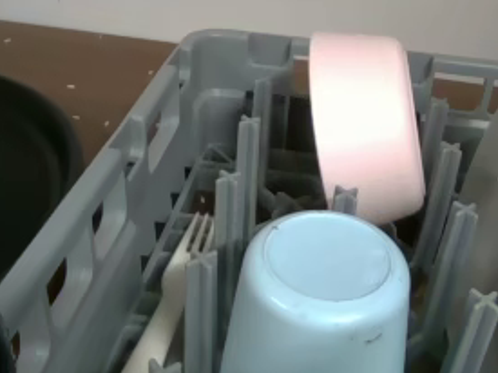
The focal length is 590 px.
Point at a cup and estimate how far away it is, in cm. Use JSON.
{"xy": [317, 332], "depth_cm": 18.3}
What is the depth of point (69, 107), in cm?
49.9
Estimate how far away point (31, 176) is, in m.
0.400
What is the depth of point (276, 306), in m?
0.187
